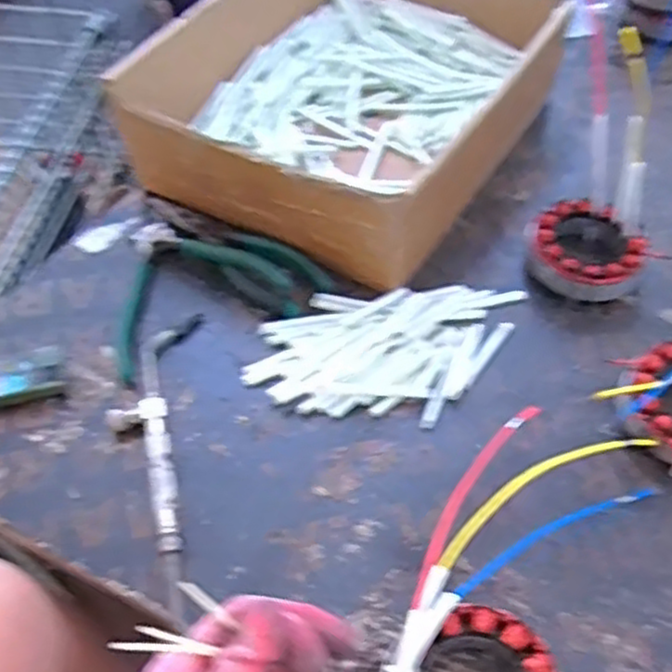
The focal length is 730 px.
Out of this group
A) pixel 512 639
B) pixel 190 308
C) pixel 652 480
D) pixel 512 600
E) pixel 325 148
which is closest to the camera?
pixel 512 639

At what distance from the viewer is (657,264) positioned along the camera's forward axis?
54.7 cm

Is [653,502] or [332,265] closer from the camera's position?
[653,502]

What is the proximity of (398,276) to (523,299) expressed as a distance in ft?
0.306

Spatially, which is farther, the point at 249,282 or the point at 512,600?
the point at 249,282

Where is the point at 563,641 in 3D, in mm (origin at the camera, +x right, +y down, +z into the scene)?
(124, 167, 372)

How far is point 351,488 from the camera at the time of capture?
437mm

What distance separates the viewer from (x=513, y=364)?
492mm

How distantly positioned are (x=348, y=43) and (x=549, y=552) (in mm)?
502

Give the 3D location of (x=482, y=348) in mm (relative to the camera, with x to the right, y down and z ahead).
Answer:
(102, 9, 499)

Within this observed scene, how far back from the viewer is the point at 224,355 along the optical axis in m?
0.511

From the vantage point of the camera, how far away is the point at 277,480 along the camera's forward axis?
1.466 feet

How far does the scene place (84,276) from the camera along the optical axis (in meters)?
0.563

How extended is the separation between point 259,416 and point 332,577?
0.122 m

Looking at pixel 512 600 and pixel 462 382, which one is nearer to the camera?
pixel 512 600

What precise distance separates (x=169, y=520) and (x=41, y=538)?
7.4cm

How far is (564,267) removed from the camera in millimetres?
514

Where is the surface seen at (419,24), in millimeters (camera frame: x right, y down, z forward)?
(80, -286, 710)

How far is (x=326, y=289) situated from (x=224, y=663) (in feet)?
0.976

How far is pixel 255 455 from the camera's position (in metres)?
0.460

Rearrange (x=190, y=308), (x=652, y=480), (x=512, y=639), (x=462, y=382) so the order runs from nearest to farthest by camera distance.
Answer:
1. (x=512, y=639)
2. (x=652, y=480)
3. (x=462, y=382)
4. (x=190, y=308)

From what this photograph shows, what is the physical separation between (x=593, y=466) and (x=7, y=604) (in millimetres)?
332

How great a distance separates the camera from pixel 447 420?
464 mm
